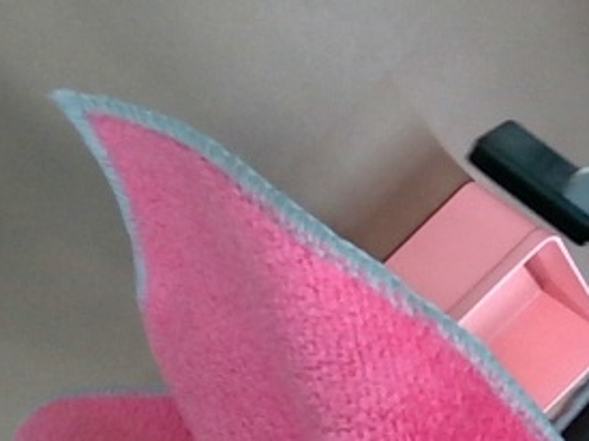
Give me the depth of the spot at (43, 97). Answer in a sentence.

The distance from the camera to the spot at (43, 97) is 19.7 inches.

need distance the spot at (159, 125) to the spot at (43, 97)
Answer in a sentence.

distance from the spot at (159, 125) to the spot at (43, 97) is roughly 13.4 inches

Need depth of the spot at (159, 125) from the camera. Answer in a sentence.

From the lens, the spot at (159, 125) is about 7.2 inches away.

Farther one, the spot at (380, 294) or the spot at (131, 300)? Answer in a sentence.

Seen from the camera, of the spot at (380, 294) and the spot at (131, 300) the further one is the spot at (131, 300).

Is the spot at (210, 290) in front of the spot at (564, 433), as seen from the camera?

Yes

From the camera, how far is the spot at (502, 133)? Answer in a sentence.

In this image, the depth of the spot at (502, 133) is roughly 8.9 inches.

Distance from the spot at (210, 290) to the spot at (131, 300)? Answer in a sentence.

Taking depth into account, the spot at (131, 300) and the spot at (210, 290) are 17.5 inches apart.

